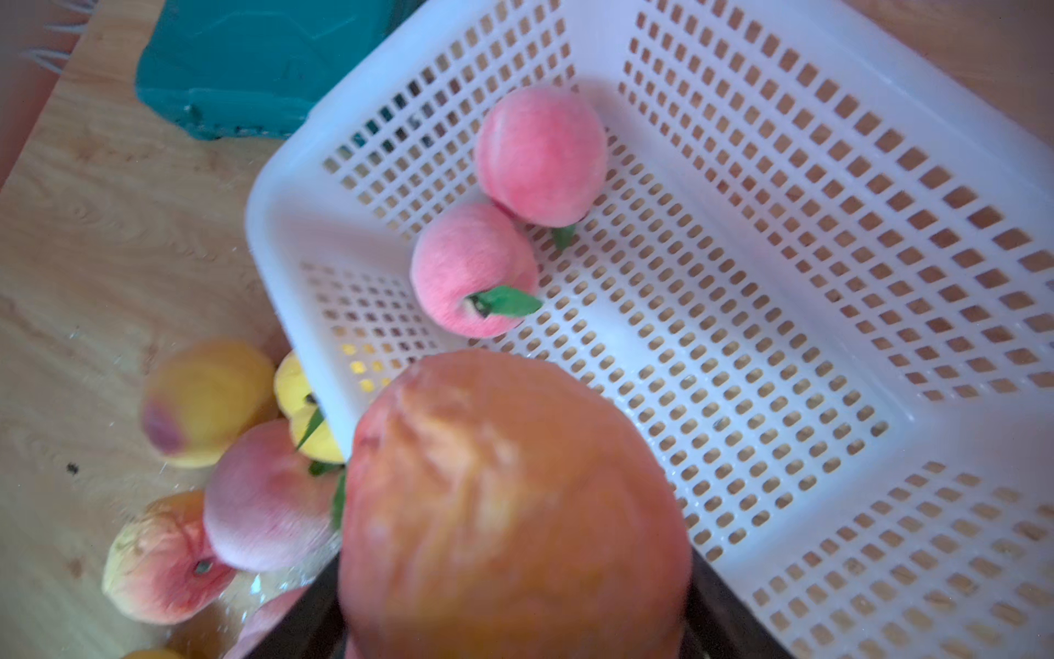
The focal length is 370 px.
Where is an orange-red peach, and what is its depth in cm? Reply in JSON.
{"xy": [514, 501], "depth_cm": 6.3}
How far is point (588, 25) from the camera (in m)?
0.226
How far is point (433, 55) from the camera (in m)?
0.197
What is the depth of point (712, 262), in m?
0.236
